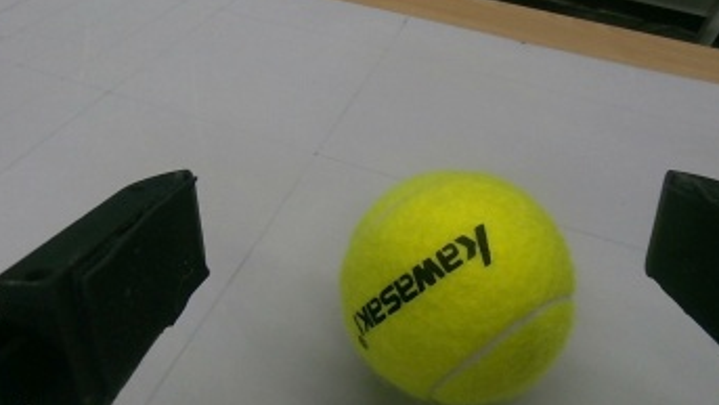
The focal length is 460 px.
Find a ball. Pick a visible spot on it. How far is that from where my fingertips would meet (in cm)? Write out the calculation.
Where the fingertips would meet: pixel (423, 200), depth ≈ 11.2 cm
Ball: pixel (458, 286), depth ≈ 10.5 cm
Ahead = object depth - fingertip depth = 10.5 - 11.2 = -0.7 cm
Right of the fingertips ≈ 0.8 cm
Down from the fingertips ≈ 1.9 cm
Total distance = √(ahead² + right² + down²) = √((-0.7)² + 0.8² + 1.9²) = 2.2 cm
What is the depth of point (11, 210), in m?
0.182
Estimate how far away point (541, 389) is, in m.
0.149
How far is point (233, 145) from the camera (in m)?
0.216
